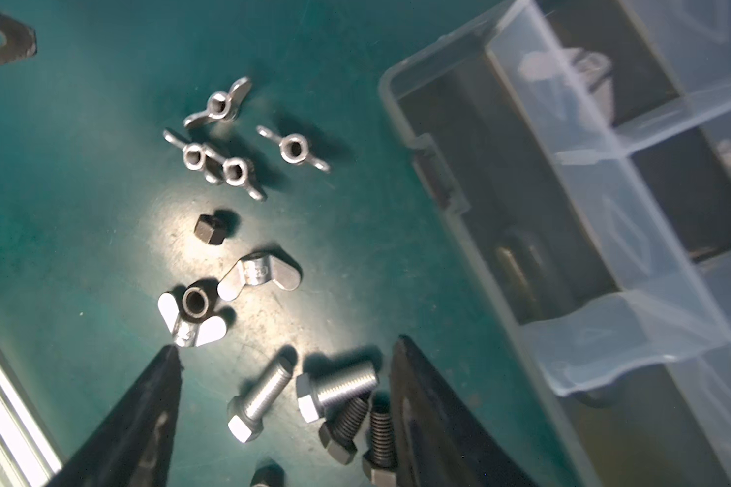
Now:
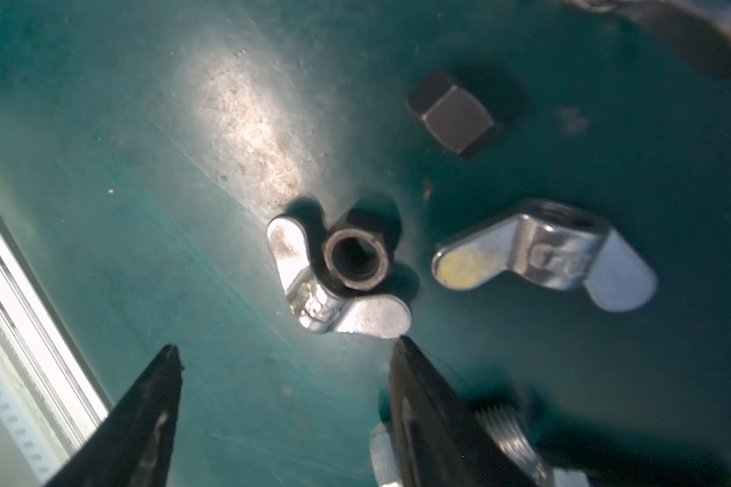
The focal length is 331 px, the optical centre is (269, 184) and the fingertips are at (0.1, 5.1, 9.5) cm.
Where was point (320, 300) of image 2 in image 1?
[185, 328]
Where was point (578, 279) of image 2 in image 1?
[266, 278]
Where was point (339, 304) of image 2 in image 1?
[193, 328]
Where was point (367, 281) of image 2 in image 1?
[203, 311]
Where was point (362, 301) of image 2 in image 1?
[203, 322]
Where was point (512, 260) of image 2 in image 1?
[241, 279]
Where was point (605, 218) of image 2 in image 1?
[268, 252]
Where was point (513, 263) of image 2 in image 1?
[242, 280]
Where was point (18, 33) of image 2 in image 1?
[28, 239]
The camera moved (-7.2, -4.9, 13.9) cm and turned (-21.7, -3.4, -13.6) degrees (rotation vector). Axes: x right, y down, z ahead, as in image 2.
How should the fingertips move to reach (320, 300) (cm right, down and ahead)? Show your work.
In image 1: (185, 328)
Lens distortion: small
Without the rotation = (185, 328) rotated by (21.7, 3.4, 13.6) degrees = (196, 176)
Parallax in x = 196 - 320 = -124 px
Pixels from centre = 196 - 269 = -73 px
Depth = (focal length * move right - pixels from centre * move ahead) / parallax = (331 * (-7.2) - (-73) * 13.9) / (-124) = (-2383.2 - (-1014.7)) / (-124) = -1368.5 / (-124) = 11.0 cm
Right of the camera ~ 1.7 cm
Down from the camera ~ 3.6 cm
From the fingertips = (right, down, depth) - fingertips = (1.7, 3.6, 11.0) - (0.1, 5.1, 9.5) = (1.6, -1.5, 1.5) cm
Would the fingertips close on that exact spot? no
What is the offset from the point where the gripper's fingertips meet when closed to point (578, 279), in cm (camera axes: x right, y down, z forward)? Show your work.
In image 1: (266, 278)
Lens distortion: small
Without the rotation = (266, 278) rotated by (21.7, 3.4, 13.6) degrees = (279, 150)
Parallax in x = 279 - 578 = -299 px
Pixels from centre = 279 - 269 = 10 px
Depth = (focal length * move right - pixels from centre * move ahead) / parallax = (331 * (-7.2) - 10 * 13.9) / (-299) = (-2383.2 - 139) / (-299) = -2522.2 / (-299) = 8.4 cm
Right of the camera = (x - centre x) * depth / focal length = (578 - 269) * 8.4 / 331 = 7.8 cm
Down from the camera = (y - centre y) * depth / focal length = (279 - 184) * 8.4 / 331 = 2.4 cm
From the fingertips = (right, down, depth) - fingertips = (7.8, 2.4, 8.4) - (0.1, 5.1, 9.5) = (7.7, -2.7, -1.1) cm
Would the fingertips close on that exact spot? no
